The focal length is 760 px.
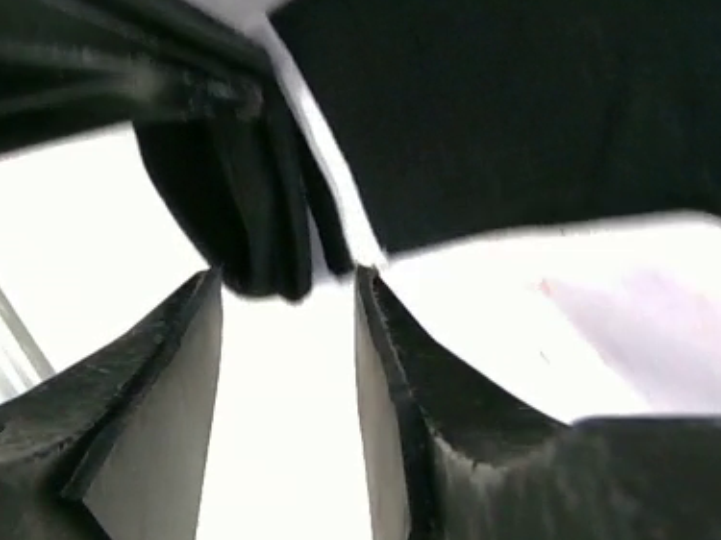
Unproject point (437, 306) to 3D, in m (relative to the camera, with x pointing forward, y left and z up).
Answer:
(0.202, -0.020, -0.009)

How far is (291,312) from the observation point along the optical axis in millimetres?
234

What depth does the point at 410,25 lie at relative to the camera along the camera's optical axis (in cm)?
16.8

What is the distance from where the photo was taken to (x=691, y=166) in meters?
0.148

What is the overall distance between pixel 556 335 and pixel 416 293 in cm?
3.8

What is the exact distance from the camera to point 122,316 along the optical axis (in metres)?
0.286

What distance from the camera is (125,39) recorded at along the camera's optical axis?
0.151m

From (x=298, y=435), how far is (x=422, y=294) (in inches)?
3.13

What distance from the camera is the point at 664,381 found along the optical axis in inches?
6.94

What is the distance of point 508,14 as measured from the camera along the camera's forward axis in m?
0.154

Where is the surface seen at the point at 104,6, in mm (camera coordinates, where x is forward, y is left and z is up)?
(149, 53, 54)

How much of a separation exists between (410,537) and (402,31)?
12.5cm

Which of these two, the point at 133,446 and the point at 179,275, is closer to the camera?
the point at 133,446

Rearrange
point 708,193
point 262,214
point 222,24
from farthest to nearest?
1. point 262,214
2. point 222,24
3. point 708,193

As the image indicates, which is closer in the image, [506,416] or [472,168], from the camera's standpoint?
[506,416]

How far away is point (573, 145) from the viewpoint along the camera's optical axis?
0.157m

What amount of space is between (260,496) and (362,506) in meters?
0.048

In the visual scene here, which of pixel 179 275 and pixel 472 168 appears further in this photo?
pixel 179 275

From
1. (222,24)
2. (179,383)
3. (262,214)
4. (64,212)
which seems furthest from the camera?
(64,212)

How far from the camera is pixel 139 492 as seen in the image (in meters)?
0.087

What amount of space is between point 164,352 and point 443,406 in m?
0.040

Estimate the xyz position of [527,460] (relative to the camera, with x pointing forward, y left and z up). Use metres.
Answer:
(0.044, -0.009, -0.011)

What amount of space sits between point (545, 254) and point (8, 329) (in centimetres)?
26.1
